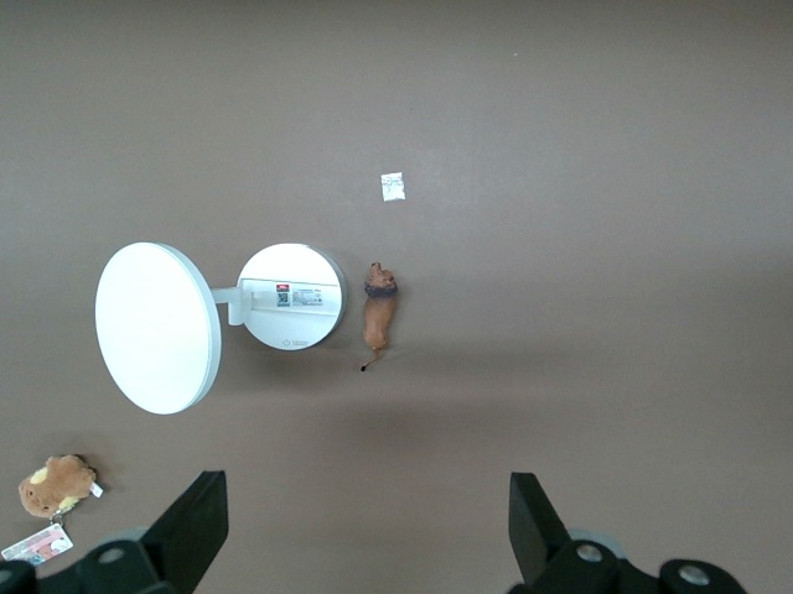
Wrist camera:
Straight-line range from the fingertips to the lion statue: 34.5 cm.
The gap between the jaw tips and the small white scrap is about 41.8 cm.
